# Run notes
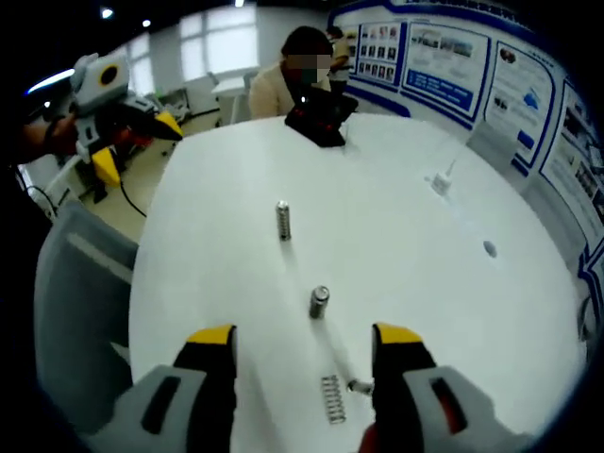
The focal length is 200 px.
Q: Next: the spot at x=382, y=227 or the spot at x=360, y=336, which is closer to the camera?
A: The spot at x=360, y=336
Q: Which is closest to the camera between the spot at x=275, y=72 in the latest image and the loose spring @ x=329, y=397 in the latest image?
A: The loose spring @ x=329, y=397 in the latest image
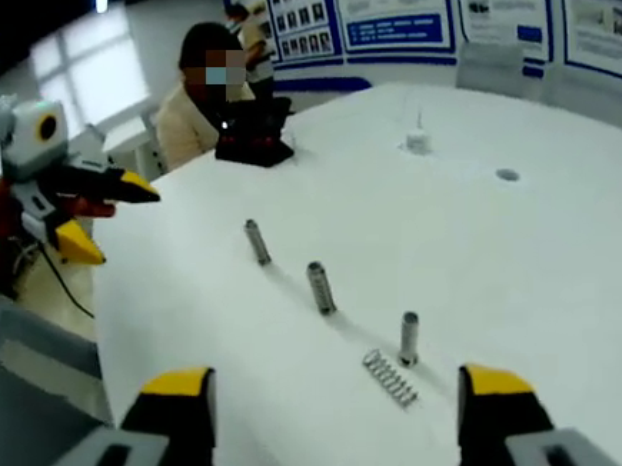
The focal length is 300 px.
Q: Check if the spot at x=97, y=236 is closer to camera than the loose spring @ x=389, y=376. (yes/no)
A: No
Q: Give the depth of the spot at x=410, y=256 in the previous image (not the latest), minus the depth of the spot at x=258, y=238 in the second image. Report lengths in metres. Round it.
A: -0.08 metres
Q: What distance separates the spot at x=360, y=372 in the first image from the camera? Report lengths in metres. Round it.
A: 0.16 metres
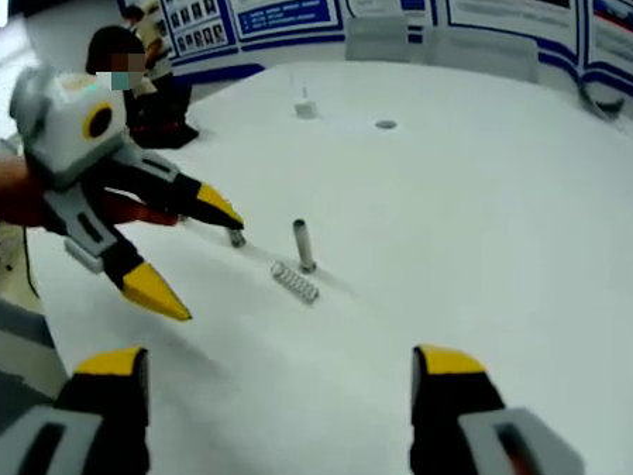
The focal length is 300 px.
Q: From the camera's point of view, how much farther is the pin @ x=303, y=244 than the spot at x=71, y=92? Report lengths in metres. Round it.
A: 0.14 metres
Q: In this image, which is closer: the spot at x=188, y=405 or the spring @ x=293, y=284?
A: The spot at x=188, y=405
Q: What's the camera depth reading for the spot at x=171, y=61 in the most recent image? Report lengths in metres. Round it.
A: 3.07 metres
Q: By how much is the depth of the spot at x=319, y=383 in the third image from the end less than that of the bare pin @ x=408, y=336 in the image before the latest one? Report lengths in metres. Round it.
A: 0.04 metres
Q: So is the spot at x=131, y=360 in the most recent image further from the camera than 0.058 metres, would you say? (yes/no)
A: Yes
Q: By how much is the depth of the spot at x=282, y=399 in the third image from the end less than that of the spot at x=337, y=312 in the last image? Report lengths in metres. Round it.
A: 0.11 metres
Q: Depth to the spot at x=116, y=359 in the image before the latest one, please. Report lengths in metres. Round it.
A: 0.27 metres
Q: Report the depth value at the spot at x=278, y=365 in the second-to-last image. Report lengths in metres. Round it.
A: 0.24 metres
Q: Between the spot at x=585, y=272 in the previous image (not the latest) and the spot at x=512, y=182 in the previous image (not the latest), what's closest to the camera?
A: The spot at x=585, y=272 in the previous image (not the latest)
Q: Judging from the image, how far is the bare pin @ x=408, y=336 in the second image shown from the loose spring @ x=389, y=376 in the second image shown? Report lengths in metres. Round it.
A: 0.04 metres
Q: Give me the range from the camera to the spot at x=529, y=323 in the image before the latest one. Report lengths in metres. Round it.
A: 0.20 metres
